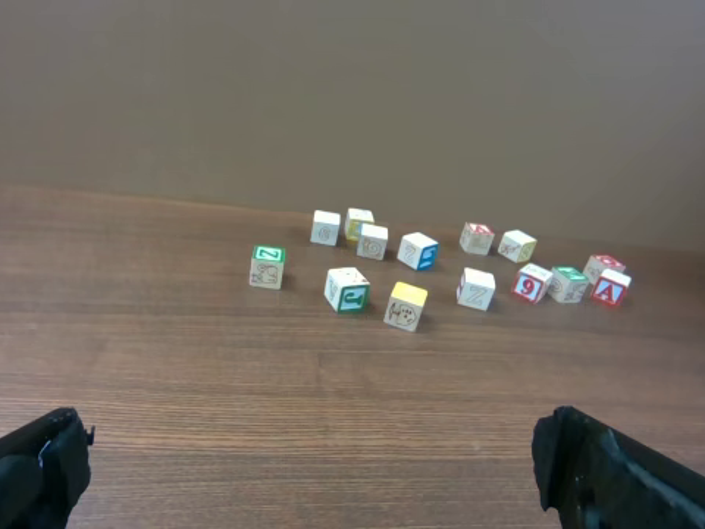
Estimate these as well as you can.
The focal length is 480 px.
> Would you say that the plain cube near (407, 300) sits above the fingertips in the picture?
Yes.
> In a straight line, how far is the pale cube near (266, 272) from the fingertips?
I'd put it at 36.2 centimetres.
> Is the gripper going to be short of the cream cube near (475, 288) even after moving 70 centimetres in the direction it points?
No.
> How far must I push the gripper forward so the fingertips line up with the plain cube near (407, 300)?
Still 29.6 centimetres.
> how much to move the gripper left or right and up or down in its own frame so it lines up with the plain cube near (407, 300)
It's 7.9 centimetres right and 14.2 centimetres down.
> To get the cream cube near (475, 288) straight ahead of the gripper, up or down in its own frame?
The gripper should go down.
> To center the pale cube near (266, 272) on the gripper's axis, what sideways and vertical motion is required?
Shift 4.9 centimetres left and 13.3 centimetres down.
